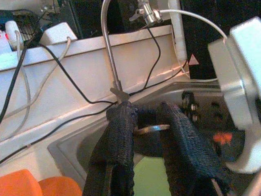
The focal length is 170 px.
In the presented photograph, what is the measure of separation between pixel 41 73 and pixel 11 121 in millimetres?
144

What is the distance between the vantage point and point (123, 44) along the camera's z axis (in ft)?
2.03

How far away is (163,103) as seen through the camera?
9.9cm

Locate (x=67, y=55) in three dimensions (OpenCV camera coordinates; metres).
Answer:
(-0.190, -0.128, 0.480)

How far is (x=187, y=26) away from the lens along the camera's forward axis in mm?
610

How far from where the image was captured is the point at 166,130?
0.267 feet

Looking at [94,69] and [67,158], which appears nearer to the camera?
[67,158]

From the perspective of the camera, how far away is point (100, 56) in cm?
56.0

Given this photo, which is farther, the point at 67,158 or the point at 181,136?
the point at 67,158

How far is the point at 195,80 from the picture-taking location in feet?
2.17

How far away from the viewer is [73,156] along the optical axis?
0.36 meters

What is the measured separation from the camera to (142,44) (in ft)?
2.25

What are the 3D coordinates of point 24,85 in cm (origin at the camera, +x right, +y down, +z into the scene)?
(-27.7, -3.6, 42.2)

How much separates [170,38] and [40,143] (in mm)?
683

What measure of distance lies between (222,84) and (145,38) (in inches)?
23.25

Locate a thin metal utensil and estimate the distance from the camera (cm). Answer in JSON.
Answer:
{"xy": [151, 130], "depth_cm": 8.2}

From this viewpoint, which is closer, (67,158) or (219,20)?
(67,158)

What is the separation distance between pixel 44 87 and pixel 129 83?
31.8 cm
